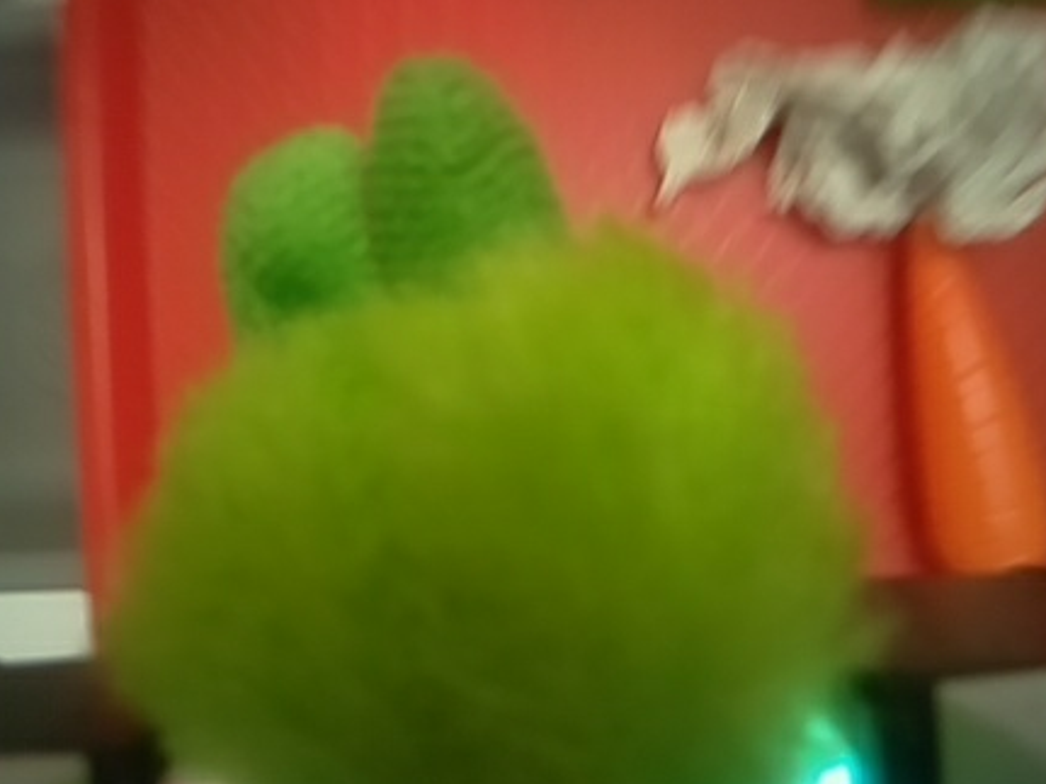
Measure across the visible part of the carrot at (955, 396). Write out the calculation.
True size: about 2.7 cm
Edge pixels: (908, 406), (1018, 384)
Size in the image = sqrt((1018 - 908)^2 + (406 - 384)^2) = 112 px
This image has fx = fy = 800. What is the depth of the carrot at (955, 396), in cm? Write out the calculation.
Depth = focal length * true size / size in the image = 800 * 2.7 / 112 = 19.3 cm
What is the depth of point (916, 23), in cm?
21.0
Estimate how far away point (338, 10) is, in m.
0.21
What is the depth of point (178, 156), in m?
0.21
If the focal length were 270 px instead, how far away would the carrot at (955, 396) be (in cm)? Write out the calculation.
Depth = focal length * true size / size in the image = 270 * 2.7 / 112 = 6.5 cm
